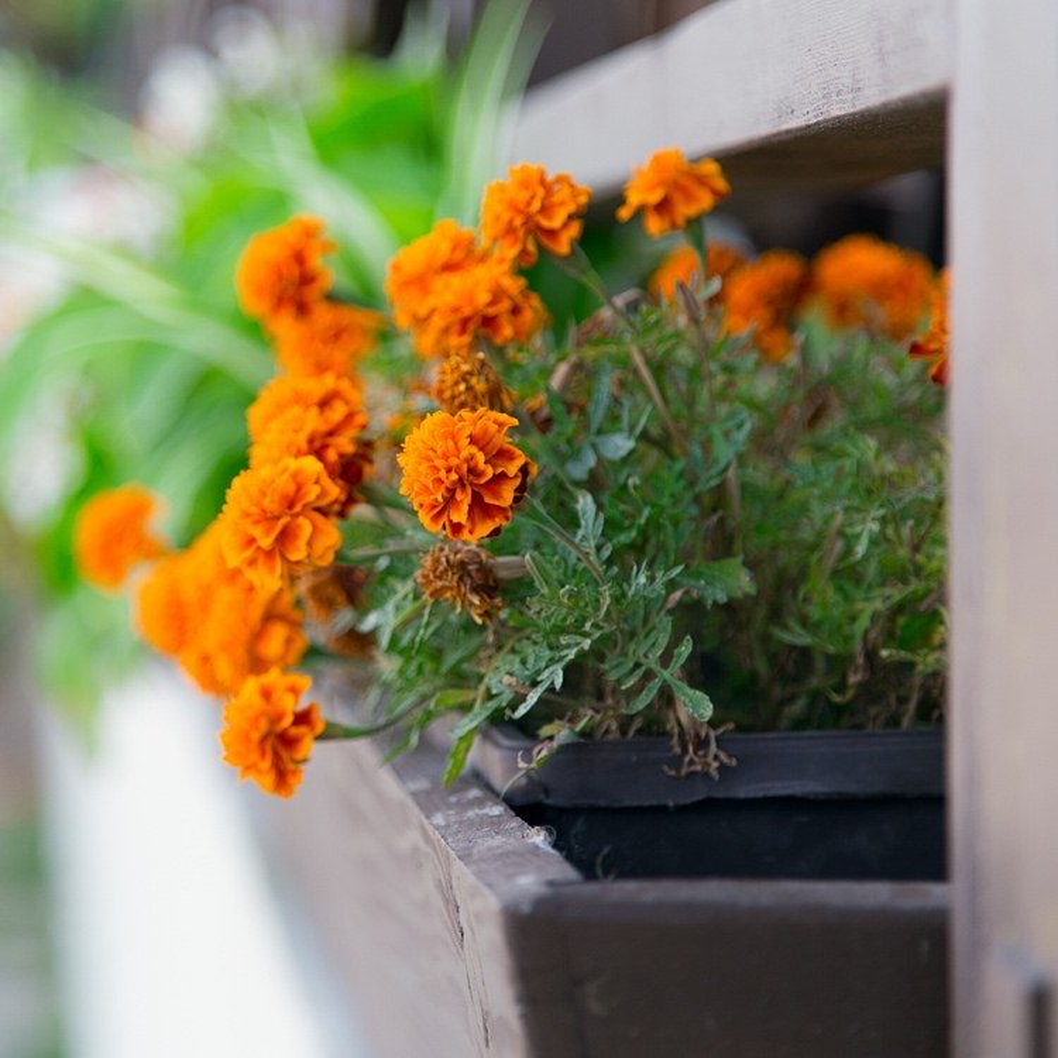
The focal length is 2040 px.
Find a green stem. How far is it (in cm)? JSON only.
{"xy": [636, 353], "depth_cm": 69.7}
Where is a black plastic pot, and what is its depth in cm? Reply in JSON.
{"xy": [735, 807], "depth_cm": 66.1}
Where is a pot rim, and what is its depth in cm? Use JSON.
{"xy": [741, 779], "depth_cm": 65.8}
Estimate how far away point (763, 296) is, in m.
0.974
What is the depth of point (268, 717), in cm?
64.9
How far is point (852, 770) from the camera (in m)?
0.661
